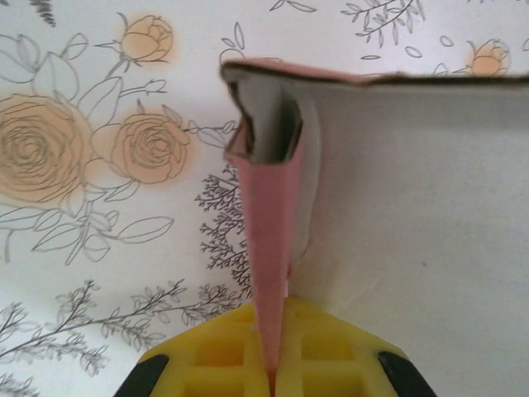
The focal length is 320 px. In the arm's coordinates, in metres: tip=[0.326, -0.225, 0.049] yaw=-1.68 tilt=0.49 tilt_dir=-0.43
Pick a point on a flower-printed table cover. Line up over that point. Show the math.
Flower-printed table cover: at (124, 252)
Going straight down, the gripper lands at: (258, 287)
Gap right in the image ≈ -0.050 m
Gap up in the image ≈ 0.016 m
Image right, in the arm's axes = (cos(yaw), sin(yaw)) = (cos(-1.68), sin(-1.68)) = (-0.109, -0.994)
Image up, in the arm's axes = (-sin(yaw), cos(yaw)) = (0.994, -0.109)
Move = gap right × image right + gap up × image up = -0.050 × (-0.109, -0.994) + 0.016 × (0.994, -0.109) = (0.021, 0.048) m
Target = tip + move = (0.326, -0.225) + (0.021, 0.048) = (0.347, -0.177) m
Length of the move = √(0.021² + 0.048²) = 0.052 m
Lined up to begin with (within 0.02 m)? 0.052 ≥ 0.02, so no
